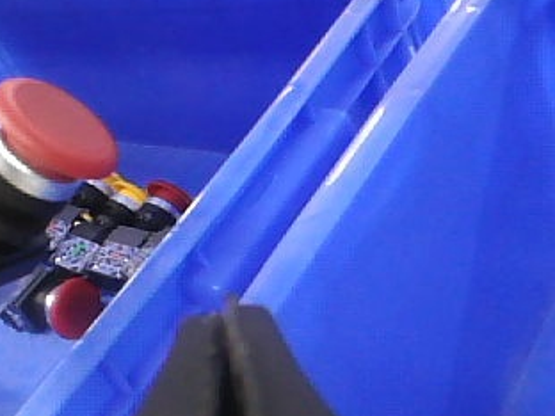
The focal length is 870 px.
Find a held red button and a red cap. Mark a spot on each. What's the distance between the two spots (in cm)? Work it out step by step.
Held red button: pixel (52, 128), depth ≈ 22.2 cm
Red cap: pixel (75, 304), depth ≈ 54.7 cm
Offset across the image ≈ 11.5 cm
Depth offset = 54.7 − 22.2 = 32.5 cm
Straight-line distance = √(offset across the image² + depth offset²) = √(11.5² + 32.5²) = 34.5 cm
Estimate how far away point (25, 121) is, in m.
0.22
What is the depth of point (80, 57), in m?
0.66
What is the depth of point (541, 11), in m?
0.39
